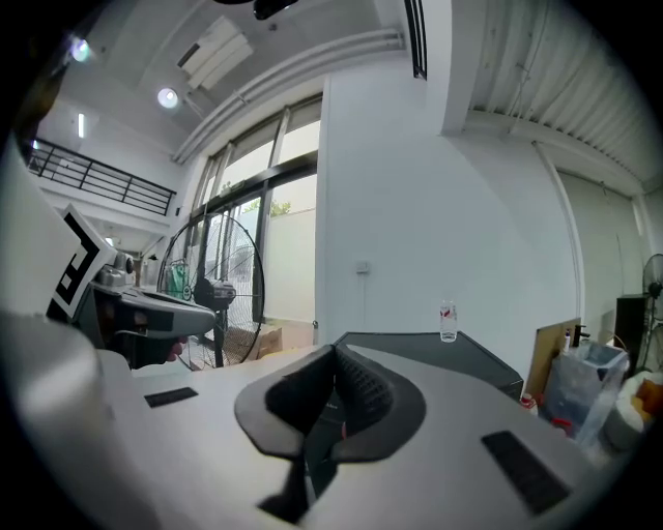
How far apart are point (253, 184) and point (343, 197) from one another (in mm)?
1681

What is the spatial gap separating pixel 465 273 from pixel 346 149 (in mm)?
1537

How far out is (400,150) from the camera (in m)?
1.174

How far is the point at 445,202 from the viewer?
996mm

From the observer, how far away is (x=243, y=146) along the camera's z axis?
2639mm

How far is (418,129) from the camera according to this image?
3.717 feet

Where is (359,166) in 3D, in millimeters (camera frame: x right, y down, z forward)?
(230, -893, 1292)

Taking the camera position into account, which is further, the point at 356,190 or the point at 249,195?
the point at 249,195

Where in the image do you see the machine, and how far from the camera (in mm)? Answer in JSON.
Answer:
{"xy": [435, 346], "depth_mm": 510}

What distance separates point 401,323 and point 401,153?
1.426m

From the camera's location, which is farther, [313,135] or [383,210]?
[313,135]

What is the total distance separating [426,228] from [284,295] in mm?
1580

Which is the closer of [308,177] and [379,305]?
[379,305]

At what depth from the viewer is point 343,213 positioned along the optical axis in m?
1.281

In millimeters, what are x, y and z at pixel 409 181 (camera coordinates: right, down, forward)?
(610, -662, 1115)

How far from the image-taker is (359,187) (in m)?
1.259

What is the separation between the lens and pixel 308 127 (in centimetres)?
203.2

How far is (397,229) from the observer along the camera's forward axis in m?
1.107
